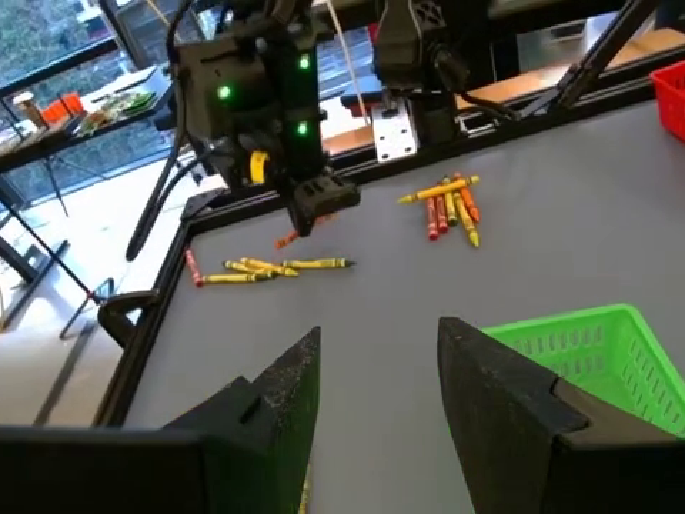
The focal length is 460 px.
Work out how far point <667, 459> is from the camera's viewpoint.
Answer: 41 millimeters
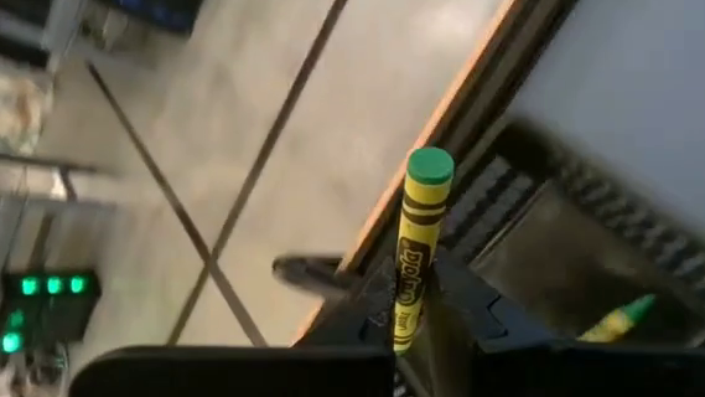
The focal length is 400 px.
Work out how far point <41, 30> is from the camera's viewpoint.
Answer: 2202 millimeters
